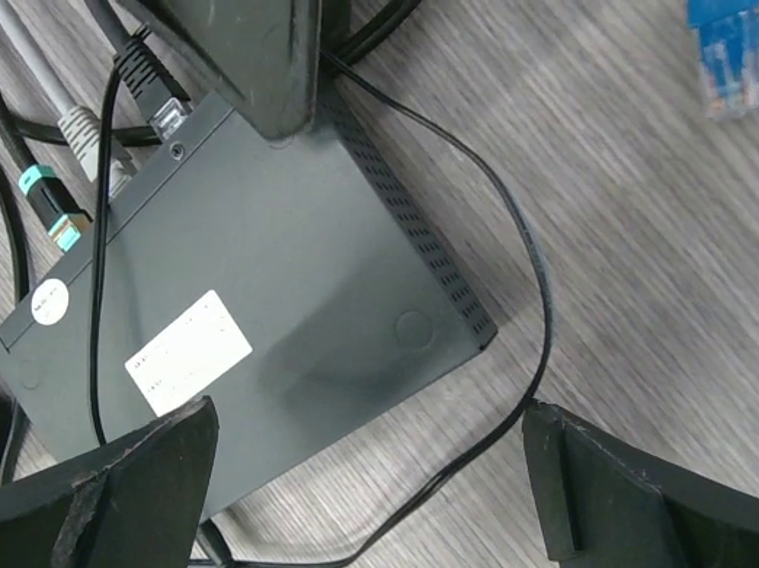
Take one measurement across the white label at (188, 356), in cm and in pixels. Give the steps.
Actual span ≈ 2.2 cm
Edge pixels: (166, 328), (210, 384)
Apparent span = √((210 - 166)² + (384 - 328)²) = 71 px
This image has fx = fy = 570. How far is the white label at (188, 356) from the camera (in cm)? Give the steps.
Depth = focal length · actual span / apparent span = 570 · 2.2 / 71 = 17.7 cm
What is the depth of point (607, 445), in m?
0.110
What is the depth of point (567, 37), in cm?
15.0
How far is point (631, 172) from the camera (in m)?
0.151
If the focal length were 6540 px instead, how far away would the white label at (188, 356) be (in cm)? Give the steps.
Depth = focal length · actual span / apparent span = 6540 · 2.2 / 71 = 202.6 cm
